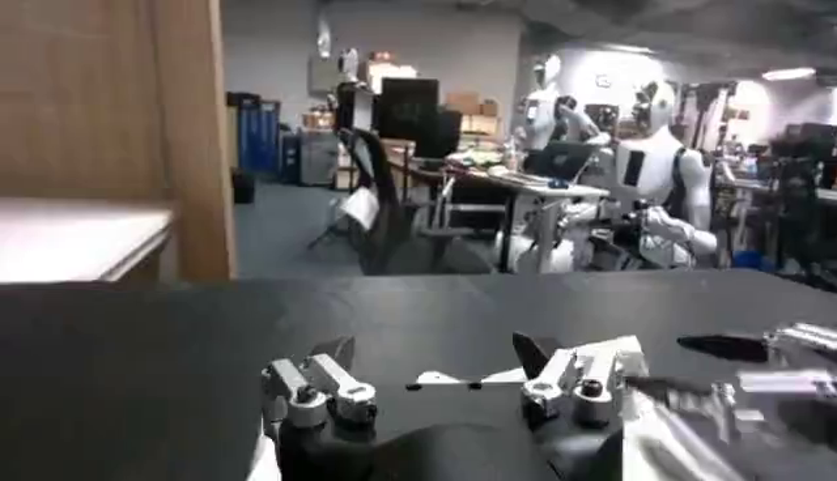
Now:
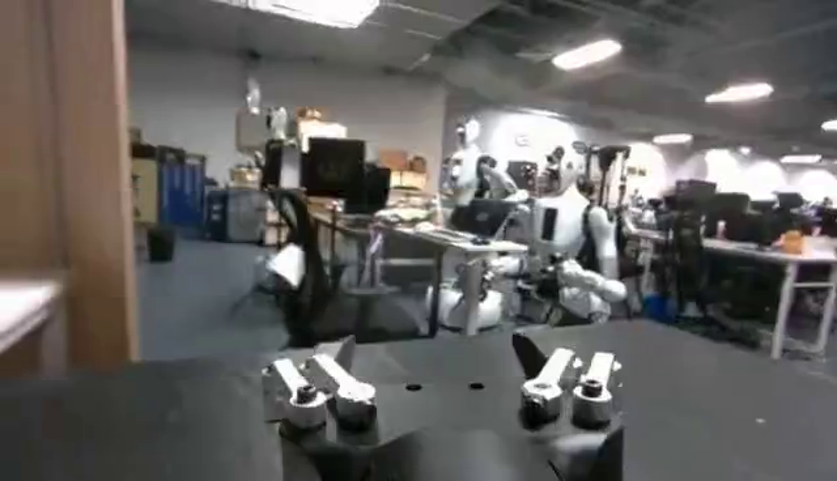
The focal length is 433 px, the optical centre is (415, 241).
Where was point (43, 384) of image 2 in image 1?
[174, 292]
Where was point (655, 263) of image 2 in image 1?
[753, 216]
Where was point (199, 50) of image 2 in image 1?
out of view
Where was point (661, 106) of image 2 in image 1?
[778, 34]
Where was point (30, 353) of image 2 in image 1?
[151, 272]
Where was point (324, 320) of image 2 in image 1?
[398, 258]
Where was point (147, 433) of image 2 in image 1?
[263, 336]
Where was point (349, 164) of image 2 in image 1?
[423, 104]
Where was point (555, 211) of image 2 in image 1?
[642, 154]
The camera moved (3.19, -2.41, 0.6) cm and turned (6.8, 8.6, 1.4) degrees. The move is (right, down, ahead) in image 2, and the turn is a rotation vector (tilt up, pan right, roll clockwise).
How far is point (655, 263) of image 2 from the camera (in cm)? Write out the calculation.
Same point in image 1: (753, 216)
Lens distortion: small
With the camera's turn undone = (753, 216) rotated by (-6.8, -8.6, -1.4) degrees = (658, 261)
Disparity in x = 658 - 655 = 3 px, too small to triangulate
Depth by eye ~ 354.8 cm
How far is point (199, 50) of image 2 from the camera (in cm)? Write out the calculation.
Same point in image 1: out of view, so can't triangulate
Depth by eye ~ 669.0 cm
